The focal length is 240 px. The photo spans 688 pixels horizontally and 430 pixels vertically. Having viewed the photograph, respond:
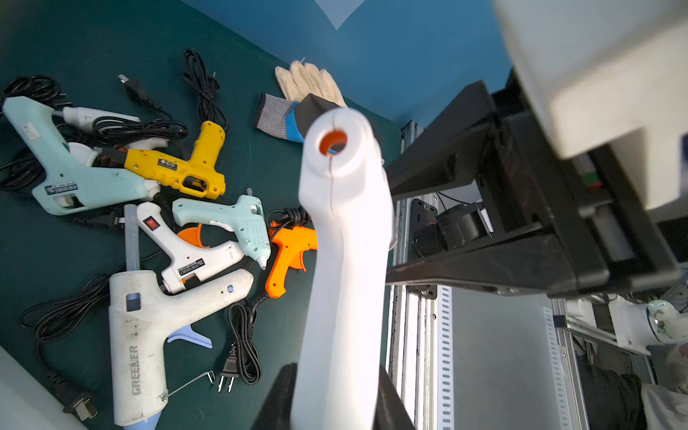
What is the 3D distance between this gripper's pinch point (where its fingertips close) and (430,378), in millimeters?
415

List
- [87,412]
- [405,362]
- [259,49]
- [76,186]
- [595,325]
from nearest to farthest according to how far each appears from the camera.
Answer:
1. [87,412]
2. [76,186]
3. [405,362]
4. [259,49]
5. [595,325]

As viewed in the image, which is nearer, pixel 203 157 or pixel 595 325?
pixel 203 157

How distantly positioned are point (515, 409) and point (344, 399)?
635 mm

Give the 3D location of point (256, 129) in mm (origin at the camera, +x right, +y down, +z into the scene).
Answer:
(-142, -162, 408)

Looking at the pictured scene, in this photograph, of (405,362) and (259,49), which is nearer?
(405,362)

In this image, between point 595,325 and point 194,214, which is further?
point 595,325

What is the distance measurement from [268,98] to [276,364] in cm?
40.0

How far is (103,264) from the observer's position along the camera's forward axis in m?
0.273

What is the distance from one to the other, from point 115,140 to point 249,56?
0.880 feet

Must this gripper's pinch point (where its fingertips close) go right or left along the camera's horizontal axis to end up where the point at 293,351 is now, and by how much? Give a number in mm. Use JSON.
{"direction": "left", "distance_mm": 65}

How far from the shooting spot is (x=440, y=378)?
17.14 inches

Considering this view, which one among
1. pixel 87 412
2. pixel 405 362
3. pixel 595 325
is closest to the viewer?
pixel 87 412

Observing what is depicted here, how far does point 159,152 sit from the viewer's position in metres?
0.297

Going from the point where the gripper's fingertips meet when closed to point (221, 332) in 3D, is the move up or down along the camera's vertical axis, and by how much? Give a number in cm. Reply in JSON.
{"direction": "down", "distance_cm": 6.9}

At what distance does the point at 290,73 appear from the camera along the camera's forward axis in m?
0.462

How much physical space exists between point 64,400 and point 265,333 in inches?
7.55

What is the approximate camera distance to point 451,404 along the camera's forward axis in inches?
16.97

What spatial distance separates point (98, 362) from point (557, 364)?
88.5cm

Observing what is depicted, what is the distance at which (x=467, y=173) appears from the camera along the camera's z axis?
0.143m

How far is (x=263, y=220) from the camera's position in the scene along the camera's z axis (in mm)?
340

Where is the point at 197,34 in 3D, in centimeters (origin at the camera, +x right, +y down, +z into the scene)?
(-24.1, -31.3, 40.9)

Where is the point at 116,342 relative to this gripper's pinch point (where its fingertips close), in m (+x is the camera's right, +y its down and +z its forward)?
(-0.216, 0.049, 0.137)

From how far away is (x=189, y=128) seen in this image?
1.177 ft

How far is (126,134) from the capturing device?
0.300 metres

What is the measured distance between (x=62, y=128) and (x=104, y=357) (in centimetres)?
25.7

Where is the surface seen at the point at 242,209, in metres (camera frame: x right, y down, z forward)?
(-0.135, -0.028, 0.334)
